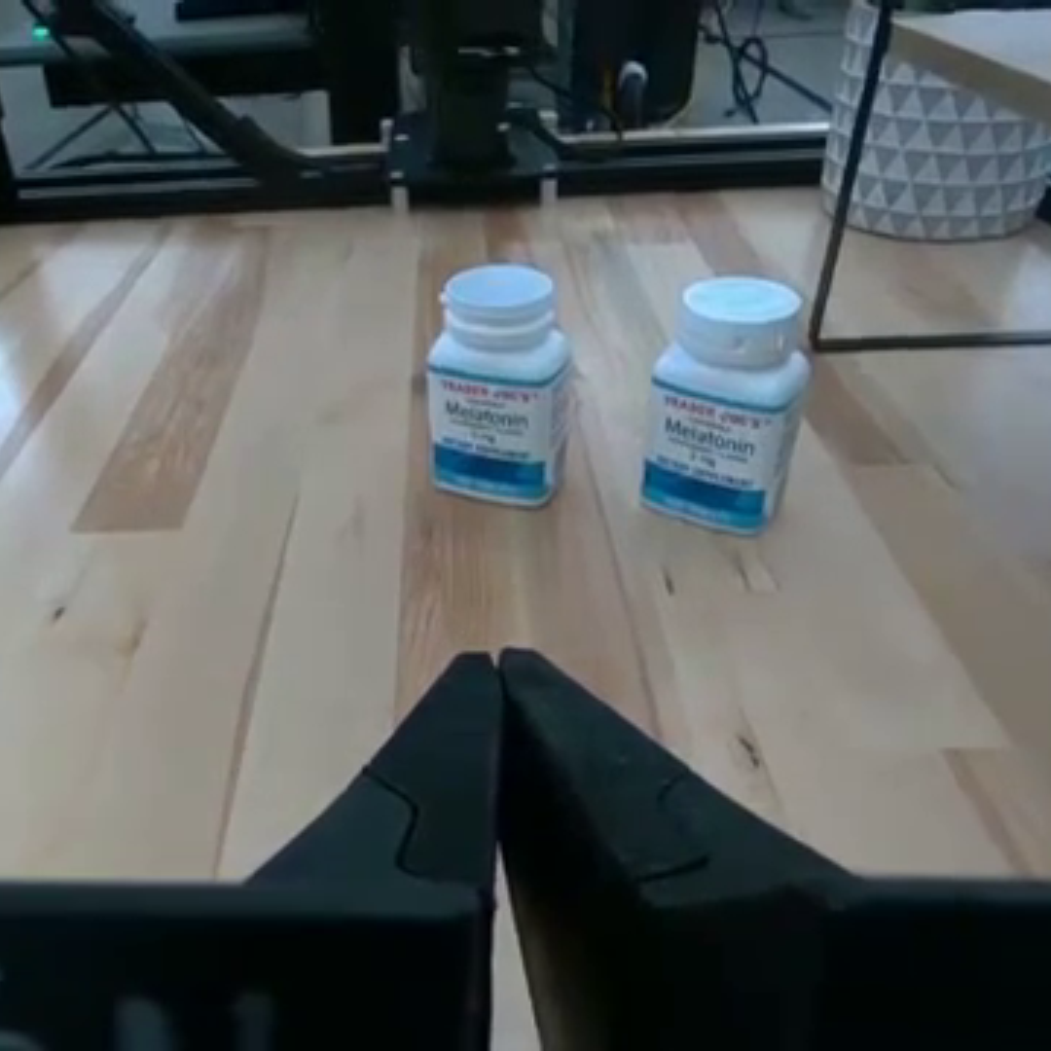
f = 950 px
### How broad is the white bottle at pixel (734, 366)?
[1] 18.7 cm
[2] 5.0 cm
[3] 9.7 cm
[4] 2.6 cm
2

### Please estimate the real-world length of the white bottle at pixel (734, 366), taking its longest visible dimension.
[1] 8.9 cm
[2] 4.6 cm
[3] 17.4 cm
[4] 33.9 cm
1

